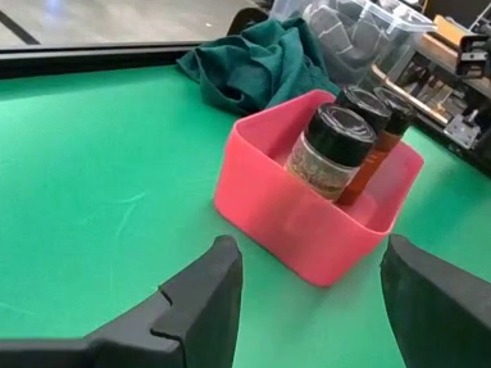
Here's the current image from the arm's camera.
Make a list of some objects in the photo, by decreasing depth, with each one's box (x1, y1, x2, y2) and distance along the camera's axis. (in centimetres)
dark green cloth: [177, 18, 338, 115]; 49.6 cm
spice jar: [336, 86, 391, 138]; 34.4 cm
pink plastic bin: [214, 91, 423, 286]; 30.0 cm
spice jar: [286, 104, 377, 200]; 28.3 cm

